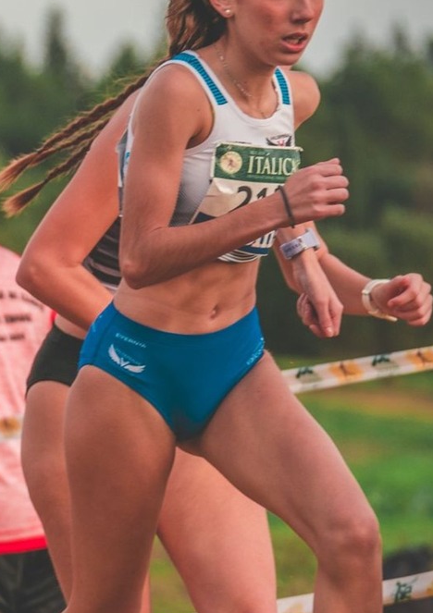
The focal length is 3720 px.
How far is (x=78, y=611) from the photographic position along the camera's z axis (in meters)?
7.53

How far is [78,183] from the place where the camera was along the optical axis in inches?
328

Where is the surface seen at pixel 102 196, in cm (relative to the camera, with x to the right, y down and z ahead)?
(-26, -25, 832)

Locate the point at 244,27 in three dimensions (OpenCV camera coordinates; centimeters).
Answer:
(6, -55, 737)

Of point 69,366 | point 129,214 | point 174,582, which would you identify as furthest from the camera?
point 174,582

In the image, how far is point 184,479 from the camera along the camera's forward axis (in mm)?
8272

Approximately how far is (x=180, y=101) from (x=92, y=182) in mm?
1094

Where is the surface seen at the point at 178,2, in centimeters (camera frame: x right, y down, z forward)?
(-8, -65, 797)

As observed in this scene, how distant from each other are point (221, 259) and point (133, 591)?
2.27 ft

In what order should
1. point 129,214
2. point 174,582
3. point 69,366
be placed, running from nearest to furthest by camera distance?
point 129,214 < point 69,366 < point 174,582

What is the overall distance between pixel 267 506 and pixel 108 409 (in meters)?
0.37

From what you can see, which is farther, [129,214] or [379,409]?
[379,409]

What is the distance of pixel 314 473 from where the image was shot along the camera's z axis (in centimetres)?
715

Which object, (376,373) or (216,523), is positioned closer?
(216,523)

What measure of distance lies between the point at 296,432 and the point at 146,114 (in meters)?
0.69

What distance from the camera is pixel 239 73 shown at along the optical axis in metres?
7.43

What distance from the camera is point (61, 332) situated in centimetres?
875

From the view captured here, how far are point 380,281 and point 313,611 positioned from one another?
1.08 meters

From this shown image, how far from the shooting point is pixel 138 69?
9318 mm

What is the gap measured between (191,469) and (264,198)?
4.72 feet

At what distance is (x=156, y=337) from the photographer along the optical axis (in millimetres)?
7391

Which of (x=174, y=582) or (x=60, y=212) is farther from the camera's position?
(x=174, y=582)

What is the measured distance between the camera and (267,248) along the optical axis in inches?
296
